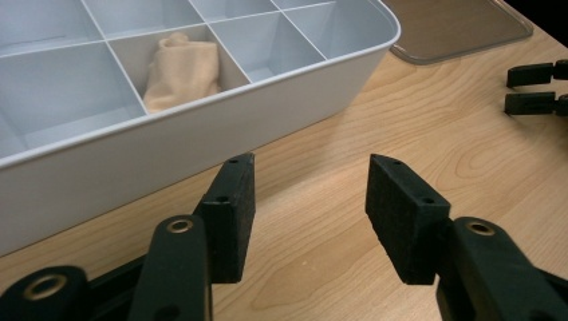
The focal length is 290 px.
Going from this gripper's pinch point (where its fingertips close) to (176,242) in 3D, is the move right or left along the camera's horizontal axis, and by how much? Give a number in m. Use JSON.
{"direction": "left", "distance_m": 0.032}

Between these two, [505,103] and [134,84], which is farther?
[505,103]

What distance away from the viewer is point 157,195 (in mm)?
182

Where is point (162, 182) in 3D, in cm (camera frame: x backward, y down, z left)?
(-17.5, 1.3, 7.3)

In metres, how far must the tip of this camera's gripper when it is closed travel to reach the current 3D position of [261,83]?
0.058

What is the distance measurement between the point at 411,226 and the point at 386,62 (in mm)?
288

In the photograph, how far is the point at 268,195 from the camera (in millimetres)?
200

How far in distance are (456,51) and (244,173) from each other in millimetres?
388

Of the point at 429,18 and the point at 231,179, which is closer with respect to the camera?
the point at 231,179

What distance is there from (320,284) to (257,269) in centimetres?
4.0

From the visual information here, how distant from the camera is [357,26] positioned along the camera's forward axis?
0.787 ft

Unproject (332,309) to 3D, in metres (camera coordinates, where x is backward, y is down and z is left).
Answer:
(-0.171, 0.088, -0.029)

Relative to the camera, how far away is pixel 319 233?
194mm

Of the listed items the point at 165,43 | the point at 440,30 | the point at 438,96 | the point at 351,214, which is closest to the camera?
the point at 165,43

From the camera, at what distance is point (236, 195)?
0.076 meters

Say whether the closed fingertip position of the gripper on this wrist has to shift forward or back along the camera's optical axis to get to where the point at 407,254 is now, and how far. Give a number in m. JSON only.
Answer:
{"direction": "back", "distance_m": 0.038}

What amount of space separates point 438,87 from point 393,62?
0.186 feet

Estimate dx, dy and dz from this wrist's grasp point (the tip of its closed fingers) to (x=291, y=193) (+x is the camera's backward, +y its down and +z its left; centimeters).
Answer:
(-9.2, 1.5, 0.5)

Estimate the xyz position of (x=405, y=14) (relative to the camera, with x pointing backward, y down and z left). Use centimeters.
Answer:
(-38.6, -19.7, -16.2)

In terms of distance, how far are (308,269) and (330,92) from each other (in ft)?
0.390

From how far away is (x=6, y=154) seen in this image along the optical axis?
169mm

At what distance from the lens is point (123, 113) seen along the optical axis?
0.202 meters

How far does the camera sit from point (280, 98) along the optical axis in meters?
0.167

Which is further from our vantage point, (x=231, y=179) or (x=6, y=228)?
(x=6, y=228)

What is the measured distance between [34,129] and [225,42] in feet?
0.442

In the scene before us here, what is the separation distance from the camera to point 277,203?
0.651 feet

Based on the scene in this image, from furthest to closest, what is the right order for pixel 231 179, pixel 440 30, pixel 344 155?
pixel 440 30 > pixel 344 155 > pixel 231 179
